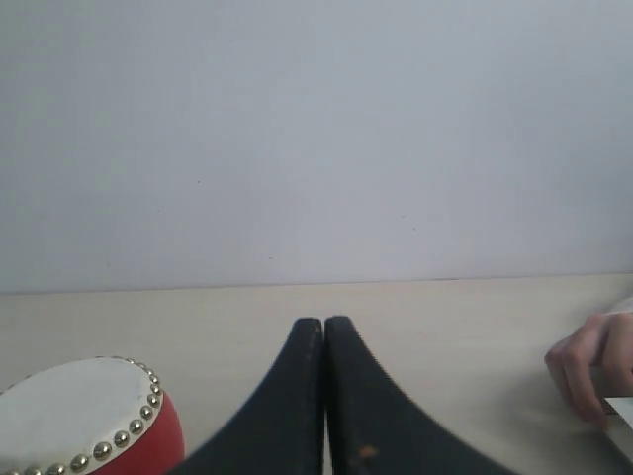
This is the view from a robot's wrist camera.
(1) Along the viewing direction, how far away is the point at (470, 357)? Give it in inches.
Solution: 20.7 inches
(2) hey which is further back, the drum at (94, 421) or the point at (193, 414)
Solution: The point at (193, 414)
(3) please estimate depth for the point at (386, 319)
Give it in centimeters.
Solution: 60.6 centimeters
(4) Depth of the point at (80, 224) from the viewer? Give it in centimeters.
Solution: 67.4 centimeters
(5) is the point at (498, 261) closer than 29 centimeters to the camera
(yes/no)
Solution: No
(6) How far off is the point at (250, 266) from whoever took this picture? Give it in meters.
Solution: 0.698 meters
